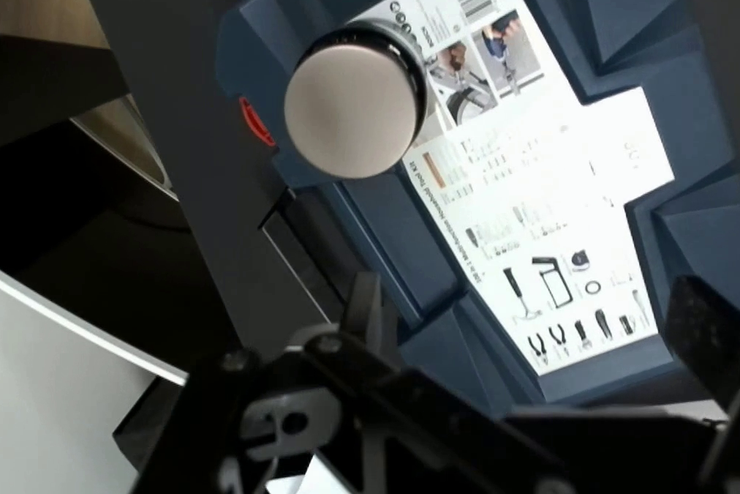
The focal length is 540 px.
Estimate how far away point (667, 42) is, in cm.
30.6
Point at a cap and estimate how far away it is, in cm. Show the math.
Pixel: (350, 113)
Endpoints: (301, 57), (415, 138)
Size in pixels = √((415 - 301)² + (138 - 57)²) = 140 px
Actual size ≈ 5.5 cm
Distance from the camera = focal length · actual size / size in pixels = 540 · 5.5 / 140 = 21.2 cm
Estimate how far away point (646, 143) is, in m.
0.333
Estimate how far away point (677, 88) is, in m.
0.318
